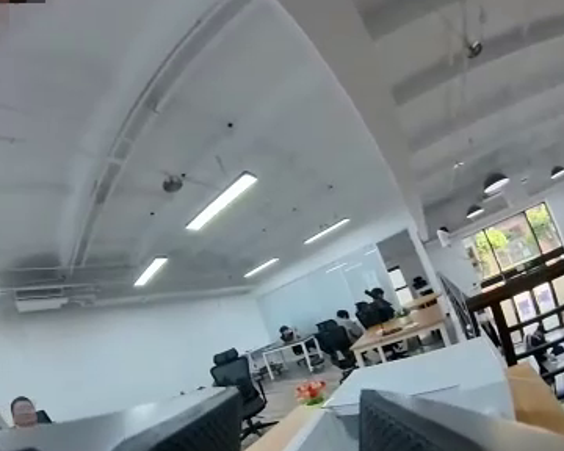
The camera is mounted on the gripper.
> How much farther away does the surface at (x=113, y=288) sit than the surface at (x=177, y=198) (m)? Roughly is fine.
0.6
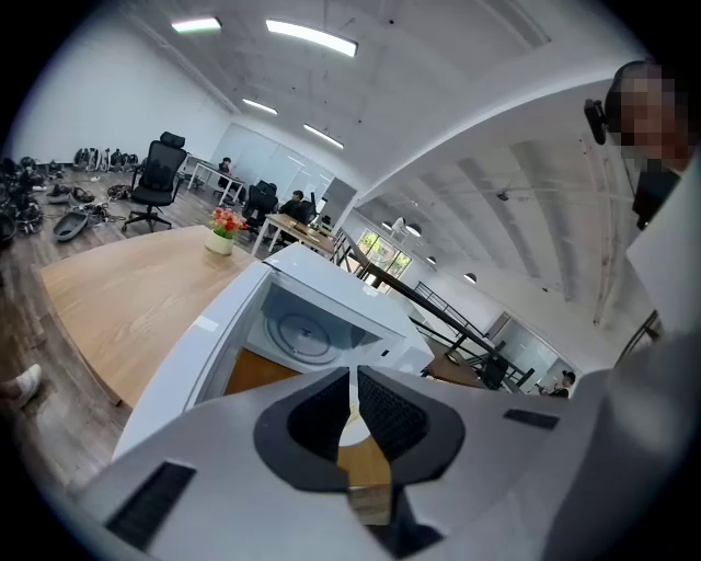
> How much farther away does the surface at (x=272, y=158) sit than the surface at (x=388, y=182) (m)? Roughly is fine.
1.5
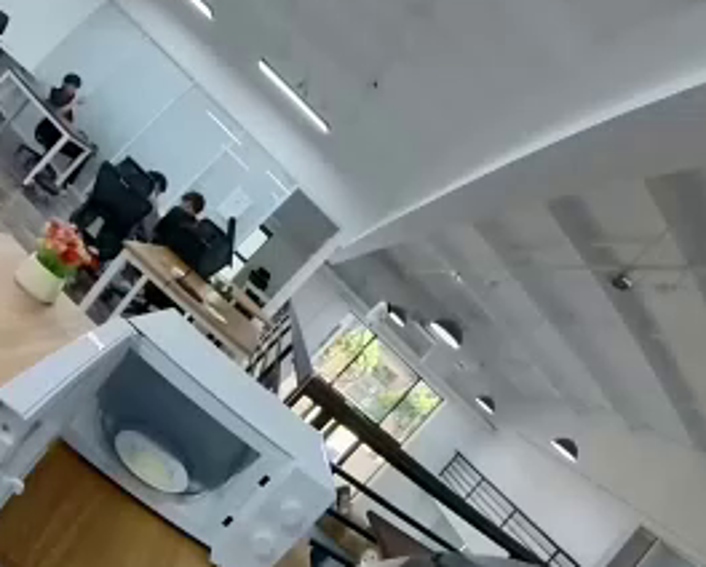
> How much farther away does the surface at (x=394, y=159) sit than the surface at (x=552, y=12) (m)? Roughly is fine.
3.3
